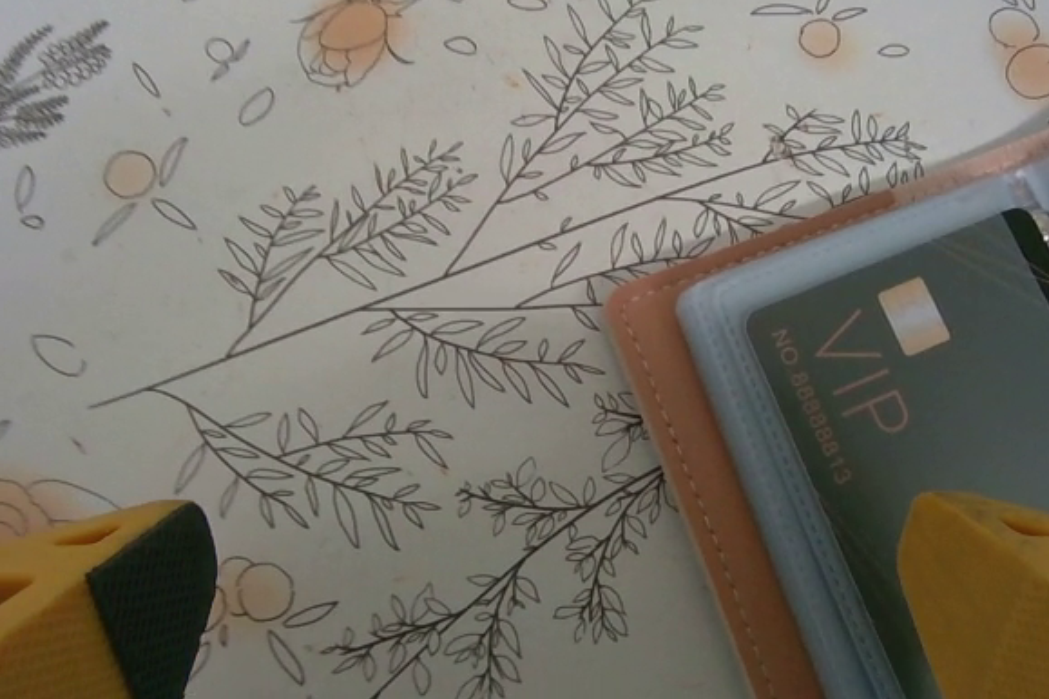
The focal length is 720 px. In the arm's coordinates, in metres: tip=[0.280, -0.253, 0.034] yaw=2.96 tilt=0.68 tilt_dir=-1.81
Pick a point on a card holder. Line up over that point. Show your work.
Card holder: pixel (807, 640)
Where the gripper would land: (547, 512)
Offset right in the image ≈ 0.041 m
Offset up in the image ≈ -0.020 m
Image right, in the arm's axes = (cos(yaw), sin(yaw)) = (cos(2.96), sin(2.96)) = (-0.984, 0.181)
Image up, in the arm's axes = (-sin(yaw), cos(yaw)) = (-0.181, -0.984)
Move = offset right · image right + offset up · image up = 0.041 · (-0.984, 0.181) + (-0.020) · (-0.181, -0.984) = (-0.037, 0.027) m
Goal = tip + move = (0.280, -0.253) + (-0.037, 0.027) = (0.243, -0.226) m
Distance to move = √((-0.037)² + 0.027²) = 0.046 m
Already lined up (within 0.02 m)? 0.046 ≥ 0.02, so no
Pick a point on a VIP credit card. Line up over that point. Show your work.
VIP credit card: pixel (948, 366)
Where the gripper would land: (547, 512)
Offset right in the image ≈ 0.064 m
Offset up in the image ≈ 0.022 m
Image right, in the arm's axes = (cos(yaw), sin(yaw)) = (cos(2.96), sin(2.96)) = (-0.984, 0.181)
Image up, in the arm's axes = (-sin(yaw), cos(yaw)) = (-0.181, -0.984)
Move = offset right · image right + offset up · image up = 0.064 · (-0.984, 0.181) + 0.022 · (-0.181, -0.984) = (-0.067, -0.010) m
Goal = tip + move = (0.280, -0.253) + (-0.067, -0.010) = (0.213, -0.263) m
Distance to move = √((-0.067)² + (-0.010)²) = 0.068 m
Already lined up (within 0.02 m)? 0.068 ≥ 0.02, so no
